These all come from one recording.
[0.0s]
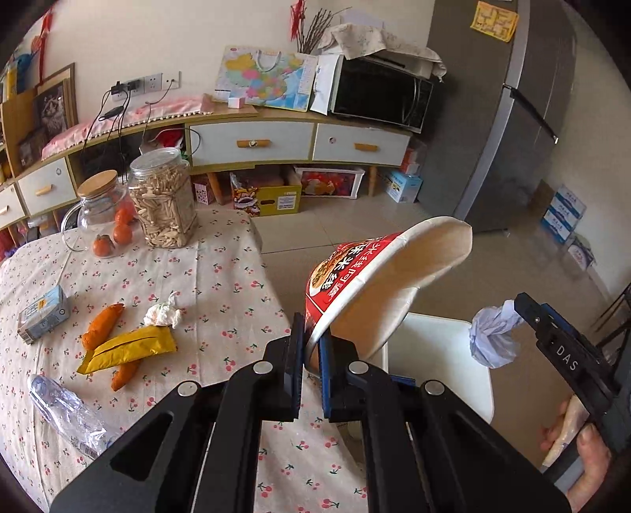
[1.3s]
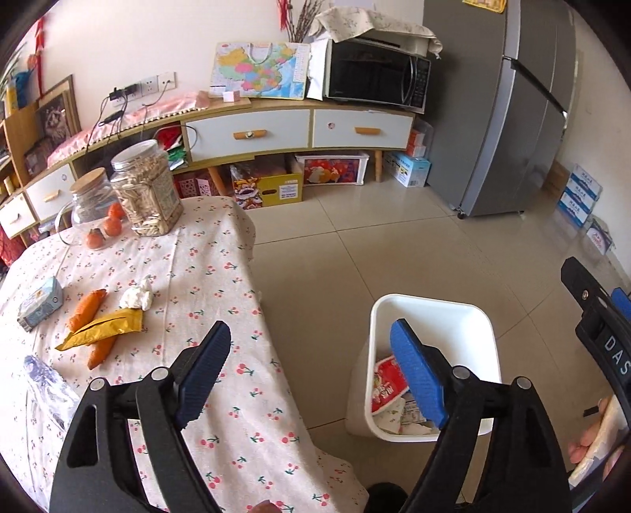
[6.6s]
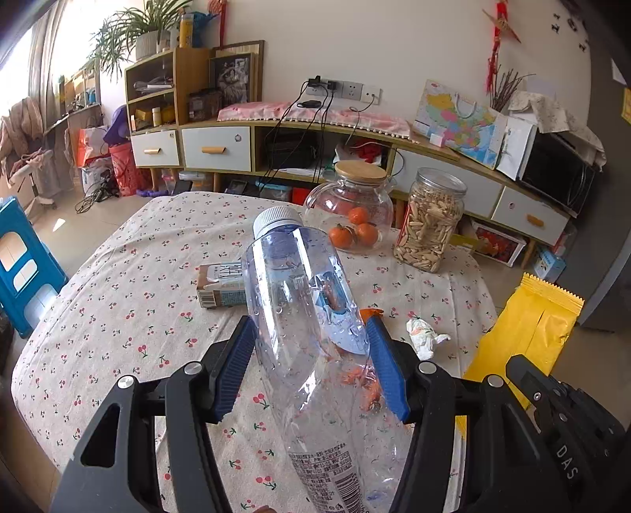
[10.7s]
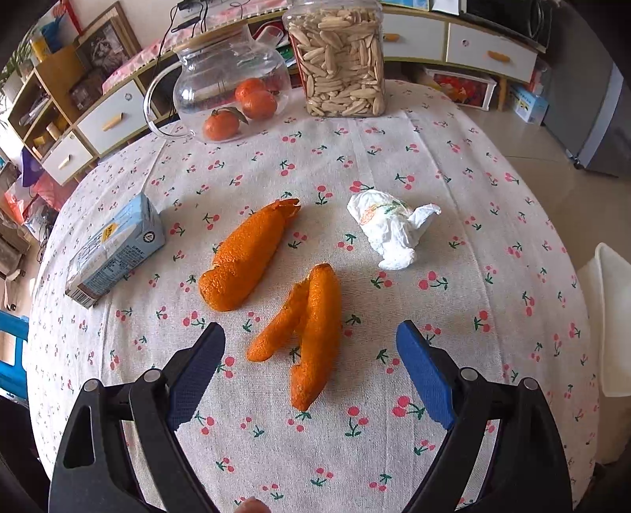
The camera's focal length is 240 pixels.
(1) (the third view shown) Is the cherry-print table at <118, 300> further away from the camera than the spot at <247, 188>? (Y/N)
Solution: N.
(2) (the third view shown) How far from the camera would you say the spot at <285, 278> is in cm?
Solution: Approx. 11.4 cm.
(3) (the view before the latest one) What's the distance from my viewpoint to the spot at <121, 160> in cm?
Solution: Approx. 104.7 cm.
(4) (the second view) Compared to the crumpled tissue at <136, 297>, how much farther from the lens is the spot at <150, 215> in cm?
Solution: Approx. 9.6 cm.
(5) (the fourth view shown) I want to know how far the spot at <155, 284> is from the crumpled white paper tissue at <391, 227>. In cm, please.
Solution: Approx. 17.9 cm.
